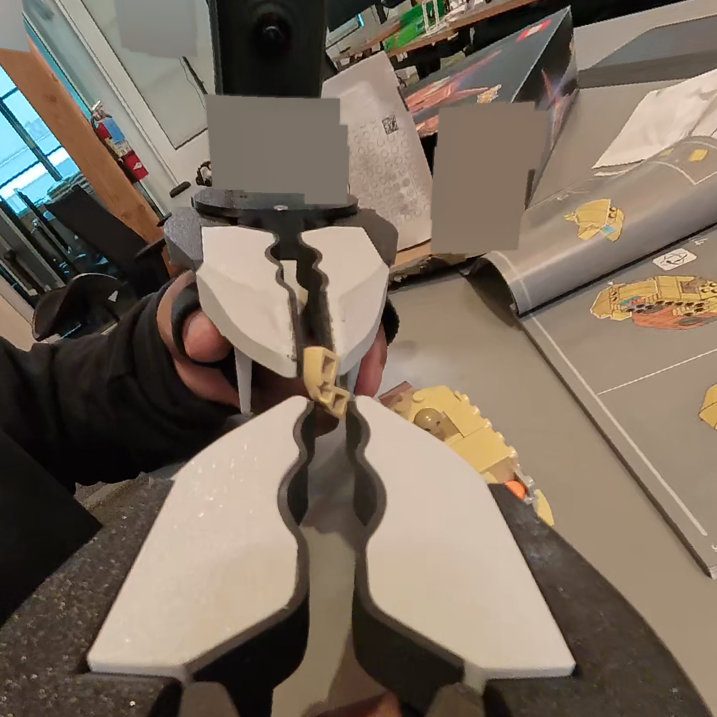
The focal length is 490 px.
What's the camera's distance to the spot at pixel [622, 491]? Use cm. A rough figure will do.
roughly 19 cm
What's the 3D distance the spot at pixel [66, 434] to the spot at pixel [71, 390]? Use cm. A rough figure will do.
roughly 3 cm
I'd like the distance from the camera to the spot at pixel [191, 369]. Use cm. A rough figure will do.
roughly 27 cm
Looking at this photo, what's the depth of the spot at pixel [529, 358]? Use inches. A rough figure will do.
roughly 11 in
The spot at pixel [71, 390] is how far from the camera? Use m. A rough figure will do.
roughly 0.34 m
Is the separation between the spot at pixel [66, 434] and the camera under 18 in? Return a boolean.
true
